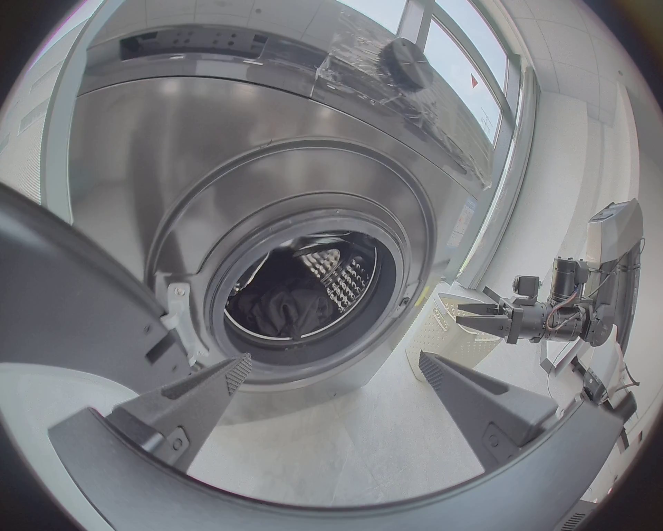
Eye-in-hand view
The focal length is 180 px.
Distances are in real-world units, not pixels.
Between pixel (316, 409) and pixel (381, 407), the distance is 24 centimetres.
Pixel (381, 407) is at a depth of 54 centimetres.
Seen from the camera, pixel (316, 409) lies at a depth of 50 centimetres.
Weighing pixel (301, 389) against pixel (403, 196) for camera distance, the nearer is pixel (403, 196).
The depth of pixel (180, 236) is 13 centimetres.
The 3D distance between pixel (371, 139) and pixel (403, 196) comes to 9 centimetres.
Between pixel (301, 389) and pixel (244, 198), the distance is 43 centimetres.
